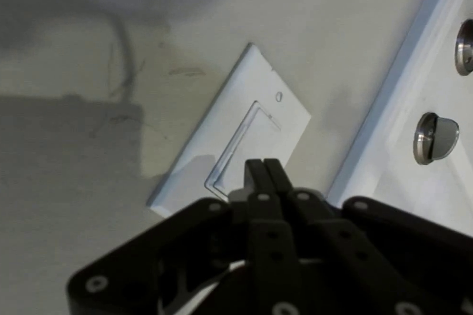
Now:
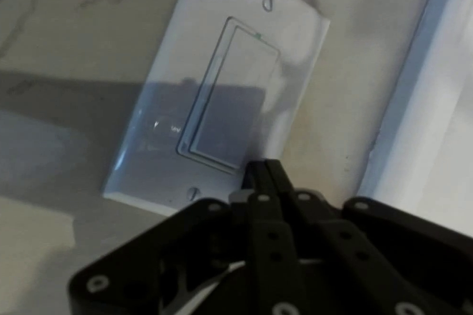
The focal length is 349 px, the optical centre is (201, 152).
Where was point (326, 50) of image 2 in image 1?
[305, 134]
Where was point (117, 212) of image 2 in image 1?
[155, 222]
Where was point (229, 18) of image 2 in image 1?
[255, 101]
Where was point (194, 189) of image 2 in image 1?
hidden
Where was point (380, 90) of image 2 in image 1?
[332, 169]
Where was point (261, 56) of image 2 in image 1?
[268, 130]
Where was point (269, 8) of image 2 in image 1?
[278, 100]
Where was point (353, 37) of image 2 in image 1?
[322, 129]
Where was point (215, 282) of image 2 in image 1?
on the gripper
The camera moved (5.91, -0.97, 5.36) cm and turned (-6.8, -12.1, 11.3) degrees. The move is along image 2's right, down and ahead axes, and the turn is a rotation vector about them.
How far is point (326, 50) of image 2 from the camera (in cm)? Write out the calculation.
Same point in image 1: (305, 134)
Lens distortion: small
Corrected for the turn = (305, 134) rotated by (6.8, 12.1, -11.3) degrees = (384, 58)
Parallax in x = 384 - 326 = 58 px
Pixels from centre = 384 - 201 = 183 px
Depth = (focal length · move right - pixels from centre · move ahead) / parallax = (349 · 5.91 - 183 · 5.36) / 58 = (2062.59 - 980.88) / 58 = 1081.71 / 58 = 18.7 cm
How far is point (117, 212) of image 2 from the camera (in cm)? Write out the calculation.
Same point in image 1: (155, 222)
Lens distortion: small
Corrected for the turn = (155, 222) rotated by (6.8, 12.1, -11.3) degrees = (239, 180)
Parallax in x = 239 - 117 = 122 px
Pixels from centre = 239 - 201 = 38 px
Depth = (focal length · move right - pixels from centre · move ahead) / parallax = (349 · 5.91 - 38 · 5.36) / 122 = (2062.59 - 203.68) / 122 = 1858.91 / 122 = 15.2 cm
